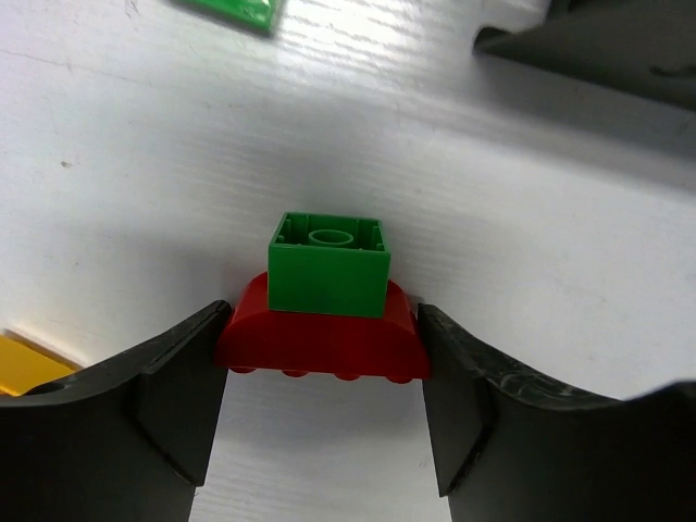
the spot at (26, 178) depth from viewpoint (cm) = 14
the spot at (649, 122) compared to the spot at (517, 492), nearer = spot at (517, 492)
the spot at (45, 363) to the spot at (220, 41) dist (cm) = 12
the spot at (220, 41) depth value (cm) = 12
